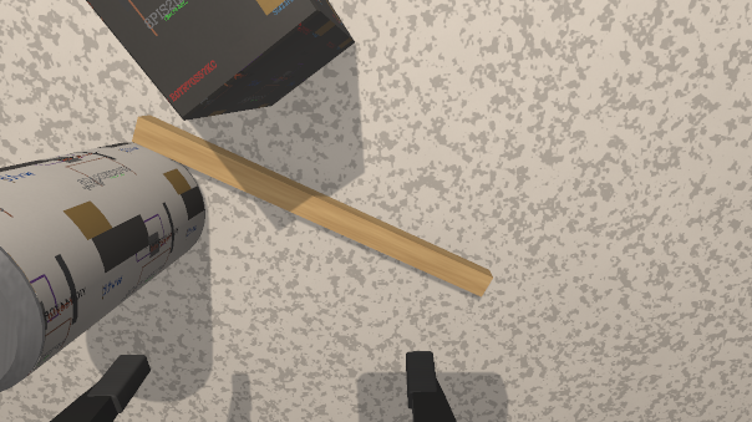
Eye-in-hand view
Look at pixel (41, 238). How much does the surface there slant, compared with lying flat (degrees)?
90
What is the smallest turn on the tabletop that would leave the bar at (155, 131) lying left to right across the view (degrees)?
25
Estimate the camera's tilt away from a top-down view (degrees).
16
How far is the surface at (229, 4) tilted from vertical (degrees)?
90
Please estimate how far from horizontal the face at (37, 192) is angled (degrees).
90
